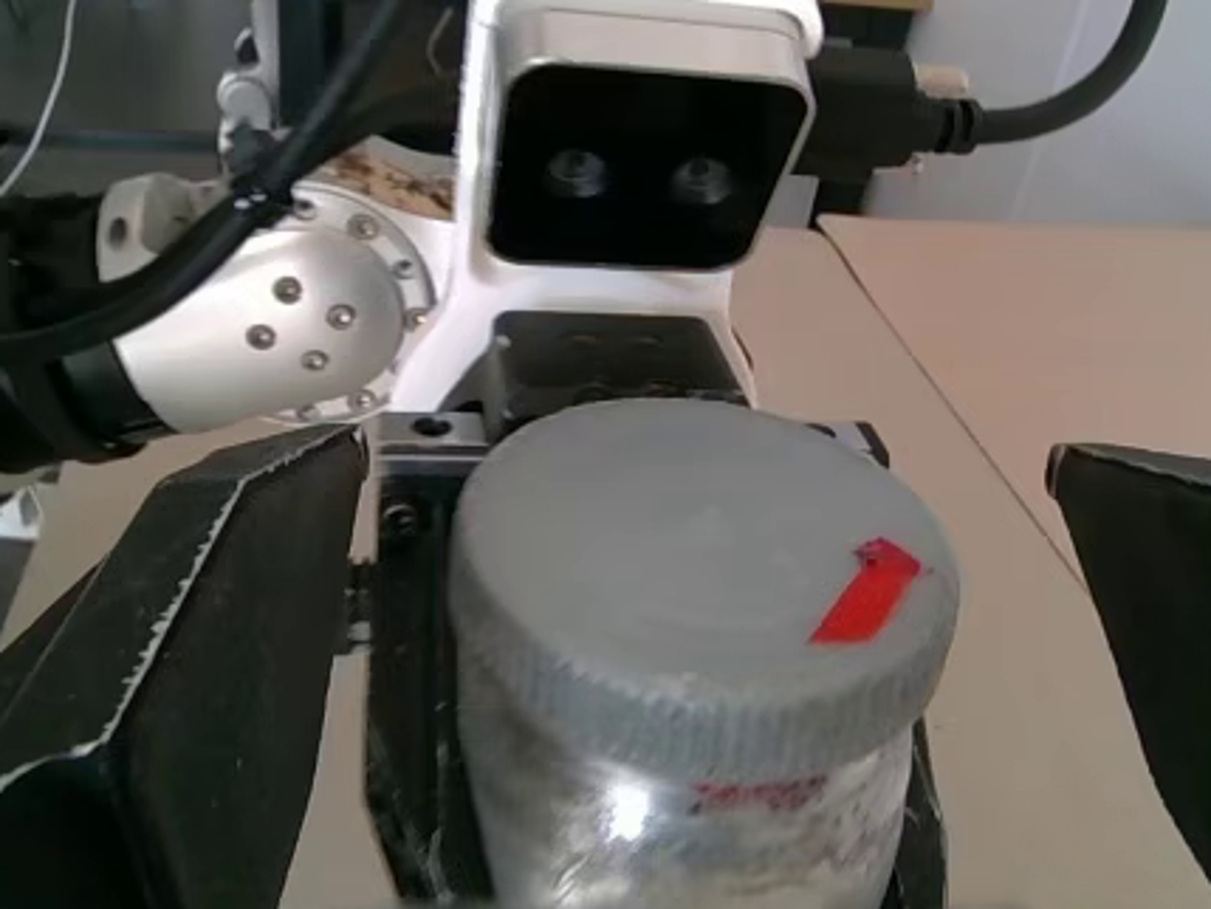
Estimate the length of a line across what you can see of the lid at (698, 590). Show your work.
Physical span ~ 4.1 cm
Endpoints: (456, 526), (944, 656)
Span in pixels = sqrt((944 - 456)**2 + (656 - 526)**2) = 505 px
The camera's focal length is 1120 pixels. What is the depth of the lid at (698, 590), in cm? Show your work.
Distance = focal length * physical span / span in pixels = 1120 * 4.1 / 505 = 9.1 cm
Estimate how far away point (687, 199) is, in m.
0.150
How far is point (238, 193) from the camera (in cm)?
16.5
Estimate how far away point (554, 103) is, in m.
0.134
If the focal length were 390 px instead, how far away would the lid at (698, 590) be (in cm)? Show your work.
Distance = focal length * physical span / span in pixels = 390 * 4.1 / 505 = 3.2 cm
